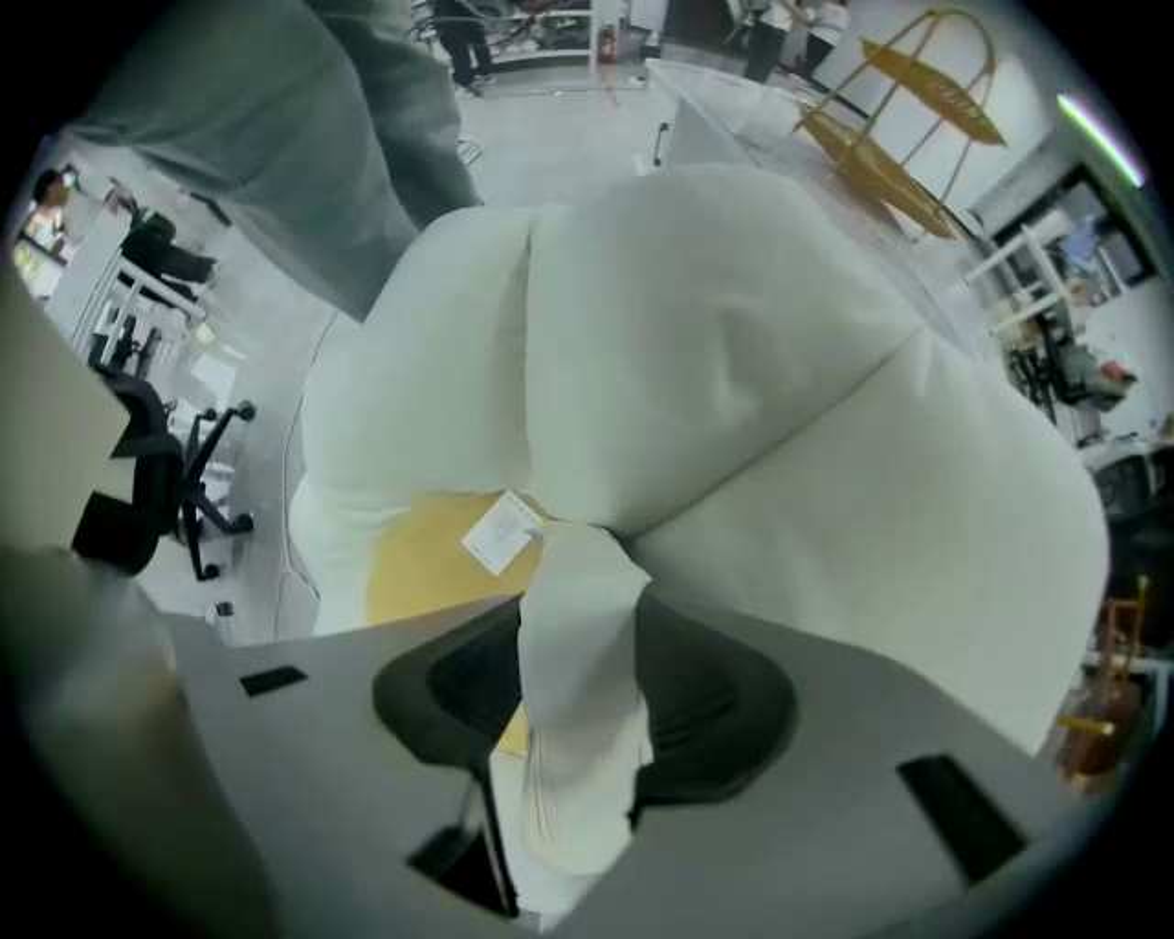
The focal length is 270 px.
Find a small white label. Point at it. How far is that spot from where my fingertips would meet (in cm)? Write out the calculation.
Where the fingertips would meet: at (571, 590), depth ≈ 10.7 cm
Small white label: at (496, 536), depth ≈ 33.4 cm
Forward = object depth - fingertip depth = 33.4 - 10.7 = 22.7 cm
Right of the fingertips ≈ -11.0 cm
Down from the fingertips ≈ 4.3 cm
Total distance = sqrt(forward^2 + right^2 + down^2) = sqrt(22.7^2 + (-11.0)^2 + 4.3^2) = 25.6 cm
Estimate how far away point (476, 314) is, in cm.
19.7
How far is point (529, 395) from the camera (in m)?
0.234
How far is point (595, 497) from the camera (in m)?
0.242
